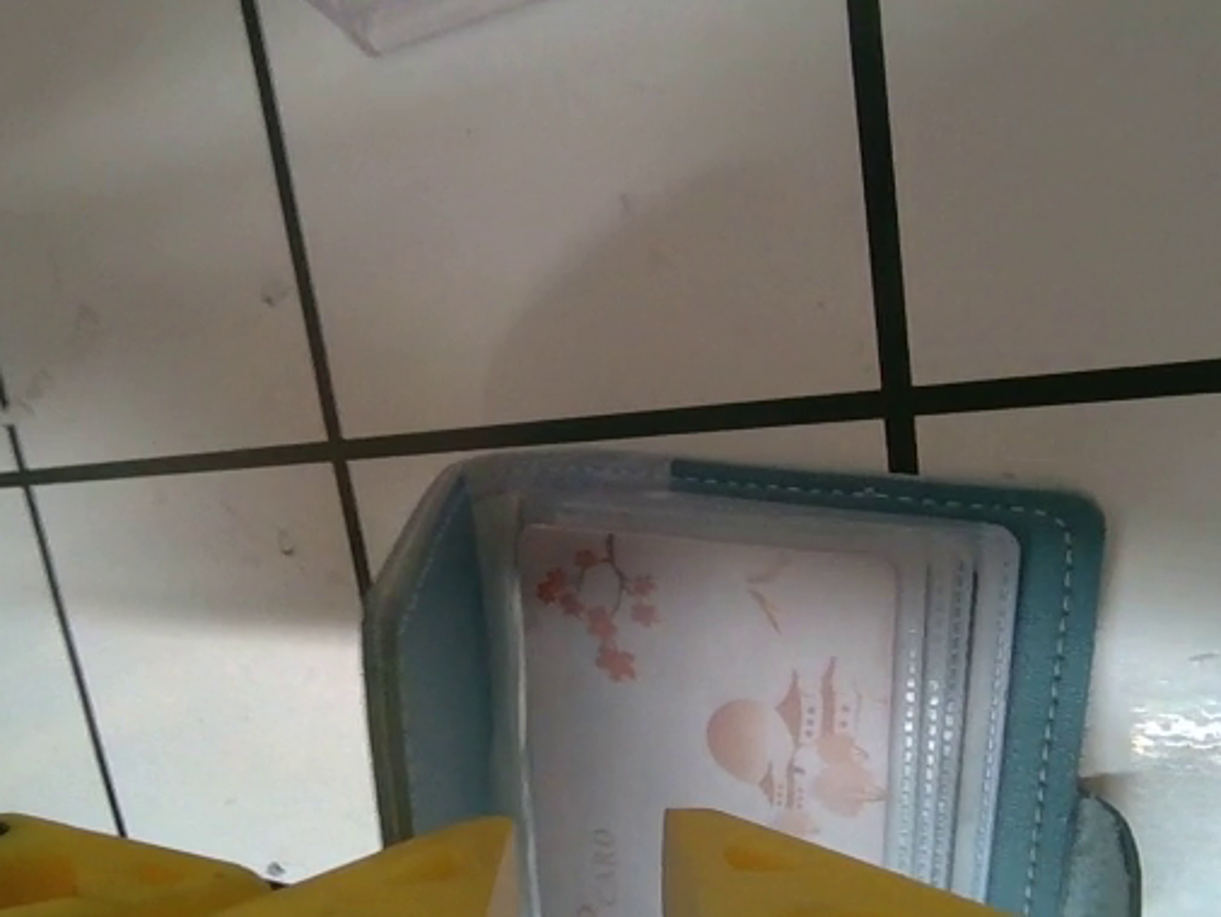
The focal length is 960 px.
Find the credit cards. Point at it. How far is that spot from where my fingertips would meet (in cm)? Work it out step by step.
Where the fingertips would meet: at (589, 864), depth ~ 9.3 cm
Credit cards: at (727, 720), depth ~ 13.9 cm
Forward = object depth - fingertip depth = 13.9 - 9.3 = 4.6 cm
Right of the fingertips ~ 2.1 cm
Down from the fingertips ~ -0.4 cm
Distance = sqrt(forward**2 + right**2 + down**2) = sqrt(4.6**2 + 2.1**2 + (-0.4)**2) = 5.1 cm
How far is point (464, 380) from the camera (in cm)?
15.9
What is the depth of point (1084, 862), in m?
0.130
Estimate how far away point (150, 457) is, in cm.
20.2
